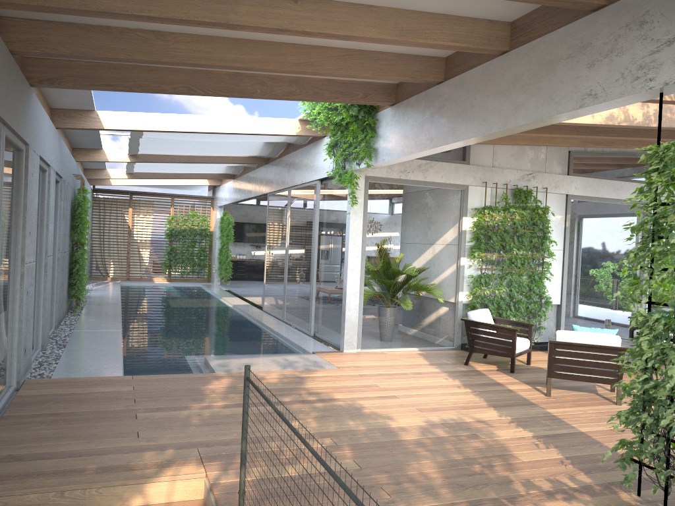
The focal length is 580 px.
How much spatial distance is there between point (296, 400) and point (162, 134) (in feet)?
19.4

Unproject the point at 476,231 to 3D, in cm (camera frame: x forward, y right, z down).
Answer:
(927, 220, -34)

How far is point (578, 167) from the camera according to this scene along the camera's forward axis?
33.5 ft

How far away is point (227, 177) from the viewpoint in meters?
17.7

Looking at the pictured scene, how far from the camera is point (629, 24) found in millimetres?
3974

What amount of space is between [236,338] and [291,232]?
2623mm

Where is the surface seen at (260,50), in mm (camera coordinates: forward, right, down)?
(5588, -740, -1938)

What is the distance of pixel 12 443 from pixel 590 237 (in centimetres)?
929

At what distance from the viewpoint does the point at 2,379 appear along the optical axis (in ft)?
17.8

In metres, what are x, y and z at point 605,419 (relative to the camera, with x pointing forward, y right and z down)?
(5.79, 2.66, 1.65)

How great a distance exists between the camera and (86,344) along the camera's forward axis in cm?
845

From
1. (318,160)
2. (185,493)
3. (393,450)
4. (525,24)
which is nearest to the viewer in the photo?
(185,493)

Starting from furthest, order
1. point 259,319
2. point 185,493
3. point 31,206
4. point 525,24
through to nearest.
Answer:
1. point 259,319
2. point 31,206
3. point 525,24
4. point 185,493

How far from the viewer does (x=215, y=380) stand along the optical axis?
6.62 meters

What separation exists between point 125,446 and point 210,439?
0.64 metres

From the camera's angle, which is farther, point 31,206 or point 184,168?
point 184,168

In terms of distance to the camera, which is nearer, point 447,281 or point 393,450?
point 393,450

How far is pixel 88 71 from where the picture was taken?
6145 mm

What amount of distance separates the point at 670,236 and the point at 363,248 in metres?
5.41

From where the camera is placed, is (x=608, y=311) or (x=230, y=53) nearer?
(x=230, y=53)

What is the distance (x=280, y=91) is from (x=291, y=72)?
1.13m

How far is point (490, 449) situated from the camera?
187 inches

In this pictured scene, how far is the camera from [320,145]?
10.1 metres
